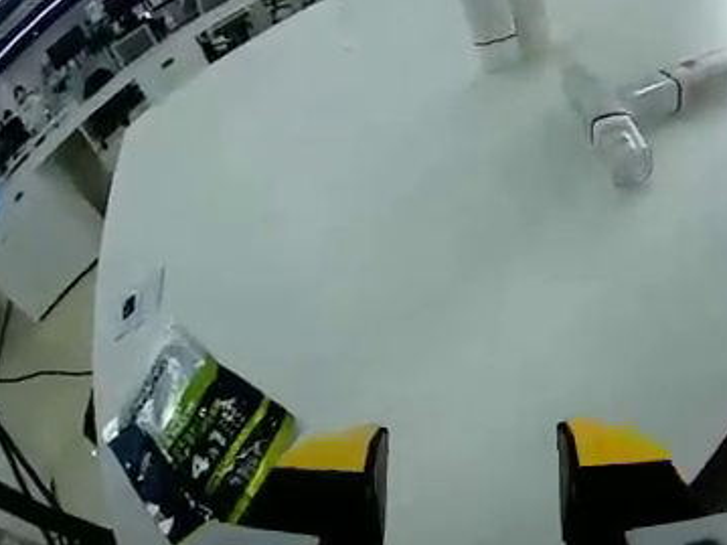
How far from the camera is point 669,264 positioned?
17.8cm

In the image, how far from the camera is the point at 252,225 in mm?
359

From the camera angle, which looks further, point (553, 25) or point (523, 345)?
point (553, 25)

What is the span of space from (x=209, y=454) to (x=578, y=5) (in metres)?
0.606

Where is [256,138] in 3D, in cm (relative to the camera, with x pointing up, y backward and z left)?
(15.2, -48.0, 13.2)

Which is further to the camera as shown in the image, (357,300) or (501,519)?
(357,300)

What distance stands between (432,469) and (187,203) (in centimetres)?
38.8

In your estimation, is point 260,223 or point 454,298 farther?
point 260,223

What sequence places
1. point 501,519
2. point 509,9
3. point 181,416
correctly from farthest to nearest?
1. point 509,9
2. point 181,416
3. point 501,519

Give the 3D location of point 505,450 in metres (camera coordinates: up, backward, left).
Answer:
(-0.078, -0.166, -0.057)

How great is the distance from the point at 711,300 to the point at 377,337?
0.578ft

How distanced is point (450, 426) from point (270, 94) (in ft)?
1.748

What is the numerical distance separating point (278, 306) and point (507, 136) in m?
0.205

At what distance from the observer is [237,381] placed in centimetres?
25.2

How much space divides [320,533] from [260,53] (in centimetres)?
90.8

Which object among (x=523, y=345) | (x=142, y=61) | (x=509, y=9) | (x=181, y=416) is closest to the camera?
(x=523, y=345)

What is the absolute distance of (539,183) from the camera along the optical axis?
252 millimetres

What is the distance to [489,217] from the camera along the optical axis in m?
0.253

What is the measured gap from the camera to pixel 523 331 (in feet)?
0.645

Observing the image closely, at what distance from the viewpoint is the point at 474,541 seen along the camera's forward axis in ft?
0.481

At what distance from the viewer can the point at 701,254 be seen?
0.171 meters

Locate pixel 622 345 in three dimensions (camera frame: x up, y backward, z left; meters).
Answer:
(-0.036, -0.168, -0.116)

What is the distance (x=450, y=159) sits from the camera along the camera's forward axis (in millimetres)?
304
